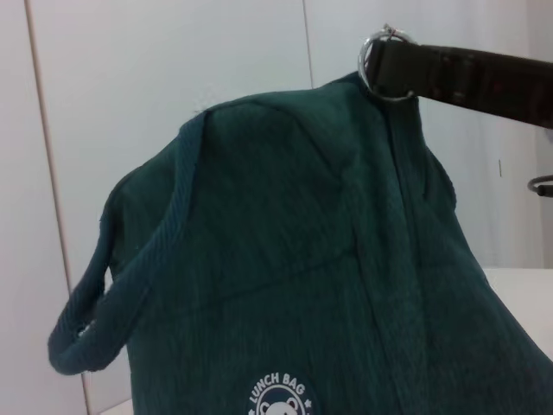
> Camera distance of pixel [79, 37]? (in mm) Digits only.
436
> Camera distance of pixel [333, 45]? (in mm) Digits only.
719
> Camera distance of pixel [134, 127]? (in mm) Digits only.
475
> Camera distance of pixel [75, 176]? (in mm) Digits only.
432
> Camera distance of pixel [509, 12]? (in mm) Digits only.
1263
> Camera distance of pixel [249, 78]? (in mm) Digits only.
591
